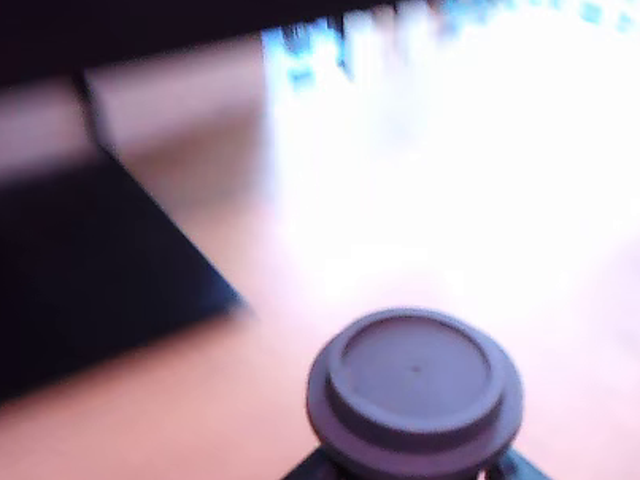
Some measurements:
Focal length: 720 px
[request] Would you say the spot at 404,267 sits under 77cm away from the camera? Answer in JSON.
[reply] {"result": true}
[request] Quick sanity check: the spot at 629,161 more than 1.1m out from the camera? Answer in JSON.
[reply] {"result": false}
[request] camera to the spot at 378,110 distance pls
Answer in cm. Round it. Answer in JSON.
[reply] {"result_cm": 51}
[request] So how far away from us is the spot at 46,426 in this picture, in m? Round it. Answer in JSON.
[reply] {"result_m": 0.28}
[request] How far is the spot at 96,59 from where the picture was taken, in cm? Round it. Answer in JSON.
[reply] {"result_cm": 28}
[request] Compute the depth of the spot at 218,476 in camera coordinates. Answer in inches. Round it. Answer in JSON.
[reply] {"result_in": 10}
